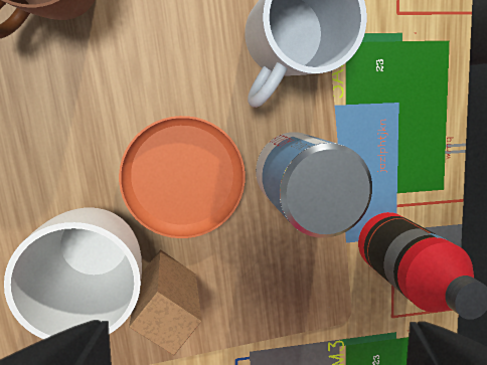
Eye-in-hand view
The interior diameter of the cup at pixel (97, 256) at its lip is 0.086 meters.
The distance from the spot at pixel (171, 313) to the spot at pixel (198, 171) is 0.136 meters.
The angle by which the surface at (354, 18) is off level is 90 deg.
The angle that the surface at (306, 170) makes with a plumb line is 90 deg.
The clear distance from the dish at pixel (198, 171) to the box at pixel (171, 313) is 0.019 meters.
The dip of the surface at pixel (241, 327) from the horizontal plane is 0 deg.
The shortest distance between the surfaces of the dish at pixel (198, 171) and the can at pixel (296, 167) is 0.012 meters.
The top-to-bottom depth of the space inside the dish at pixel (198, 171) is 0.013 meters.
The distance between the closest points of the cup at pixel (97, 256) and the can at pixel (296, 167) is 0.116 meters.
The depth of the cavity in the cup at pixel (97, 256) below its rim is 0.092 meters.
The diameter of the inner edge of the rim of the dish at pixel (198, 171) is 0.110 meters.
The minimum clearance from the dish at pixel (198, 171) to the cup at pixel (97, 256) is 0.008 meters.
